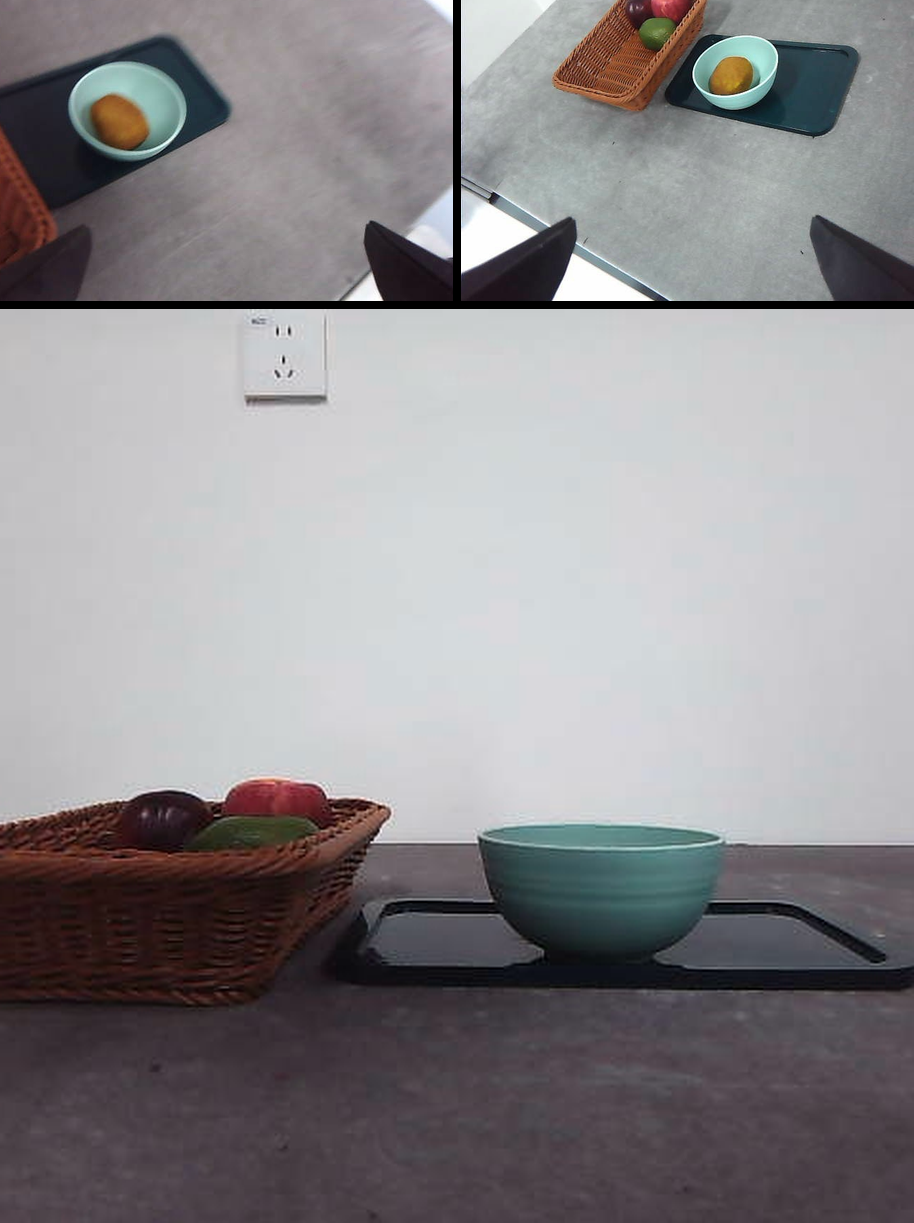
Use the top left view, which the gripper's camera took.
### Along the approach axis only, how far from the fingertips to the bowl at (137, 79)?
Approximately 34.8 centimeters.

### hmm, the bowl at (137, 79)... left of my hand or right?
It's left for the bowl at (137, 79).

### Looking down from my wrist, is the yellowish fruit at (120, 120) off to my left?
Yes

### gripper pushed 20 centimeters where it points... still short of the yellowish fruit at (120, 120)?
Yes

